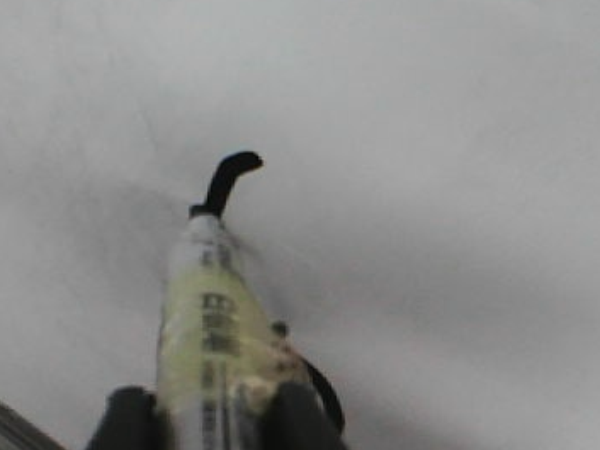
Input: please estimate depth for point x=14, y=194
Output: Around 20.9 cm.
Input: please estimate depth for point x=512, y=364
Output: Around 17.4 cm.
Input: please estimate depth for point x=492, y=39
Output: Around 15.7 cm.
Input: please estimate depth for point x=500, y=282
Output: Around 17.0 cm.
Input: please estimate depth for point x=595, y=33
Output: Around 15.1 cm.
